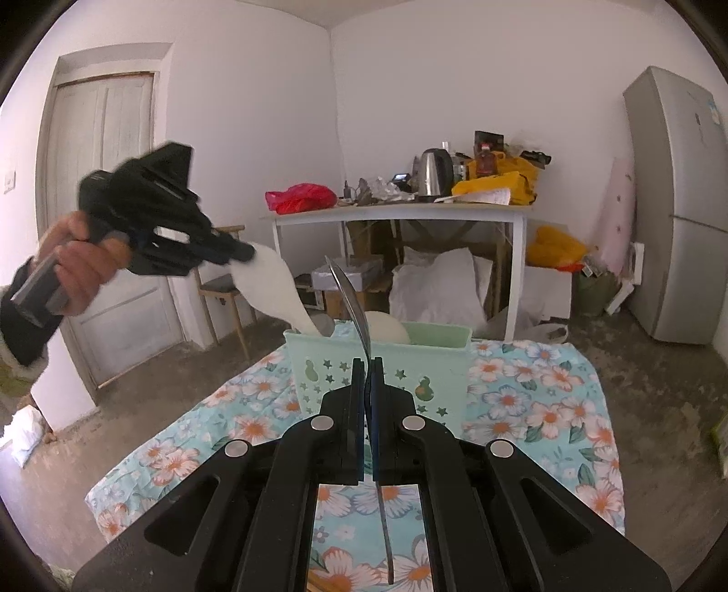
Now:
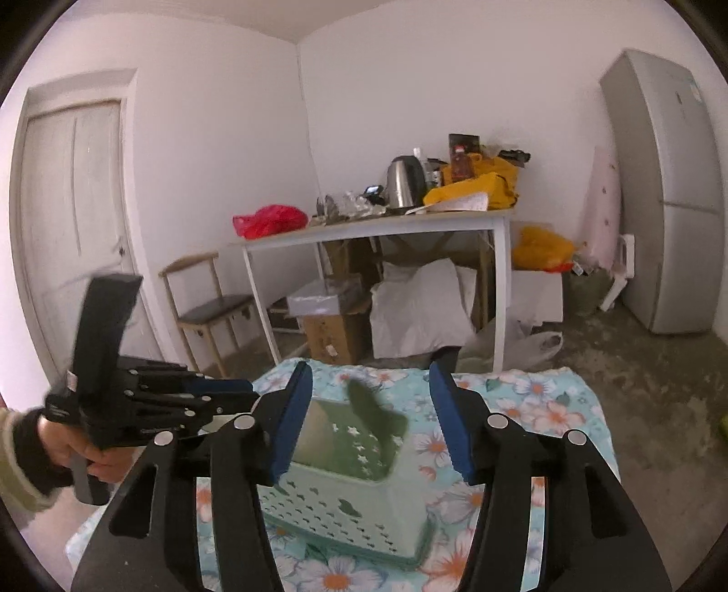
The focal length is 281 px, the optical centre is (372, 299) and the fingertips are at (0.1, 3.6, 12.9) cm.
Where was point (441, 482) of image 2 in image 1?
[470, 413]
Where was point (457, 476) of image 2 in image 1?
[482, 411]
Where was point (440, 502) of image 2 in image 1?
[469, 430]
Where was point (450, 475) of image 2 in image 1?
[476, 410]
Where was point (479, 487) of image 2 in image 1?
[500, 420]
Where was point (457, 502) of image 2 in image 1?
[483, 430]
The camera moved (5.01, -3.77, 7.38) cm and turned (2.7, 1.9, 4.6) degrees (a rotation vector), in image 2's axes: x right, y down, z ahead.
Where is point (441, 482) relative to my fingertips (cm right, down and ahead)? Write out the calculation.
Same point in image 1: (470, 413)
Lens distortion: too large to triangulate
Estimated depth ≈ 23.1 cm
Right of the camera ≈ 6.9 cm
Down from the camera ≈ 18.2 cm
Offset = (right, down, depth) - fingertips = (6.9, 18.2, 23.1) - (0.1, 3.6, 12.9) = (6.8, 14.6, 10.2) cm
Is that point where the fingertips would close? no
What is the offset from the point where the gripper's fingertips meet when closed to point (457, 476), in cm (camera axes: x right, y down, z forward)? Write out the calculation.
Same point in image 1: (482, 411)
Lens distortion: too large to triangulate
Estimated depth ≈ 23.4 cm
Right of the camera ≈ 8.7 cm
Down from the camera ≈ 17.9 cm
Offset = (right, down, depth) - fingertips = (8.7, 17.9, 23.4) - (0.1, 3.6, 12.9) = (8.6, 14.3, 10.5) cm
Is that point where the fingertips would close? no
